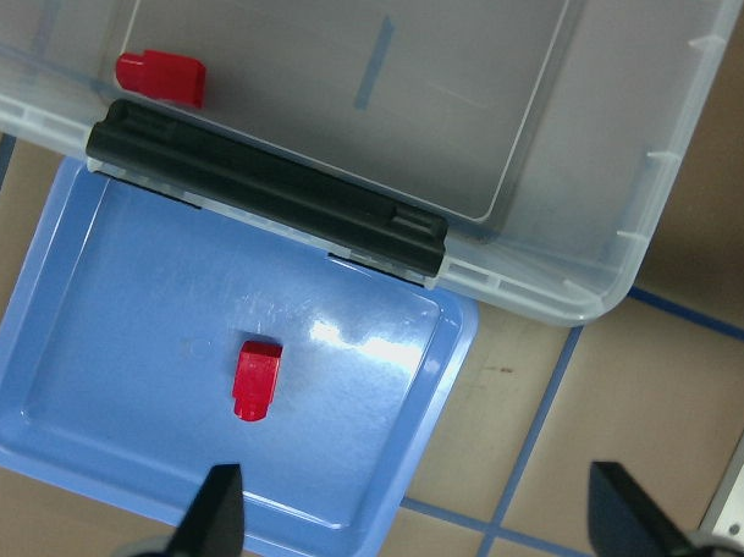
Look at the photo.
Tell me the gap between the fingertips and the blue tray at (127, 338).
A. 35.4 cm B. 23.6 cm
A. 35.4 cm
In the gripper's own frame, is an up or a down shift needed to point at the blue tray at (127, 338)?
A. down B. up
A. down
